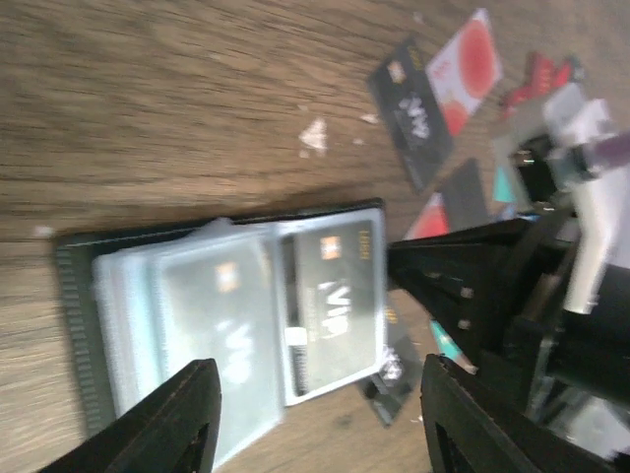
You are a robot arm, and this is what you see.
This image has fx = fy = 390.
[request] Fill the blank with right or left so the sentence is incorrect for the camera view: 'The gripper is not to the ___ of the black card at (x=399, y=86).'
[reply] left
[request] Sorting detections by x ascending, would the red circle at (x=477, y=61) come before or after an object sitting exactly at the image centre?
[reply] after
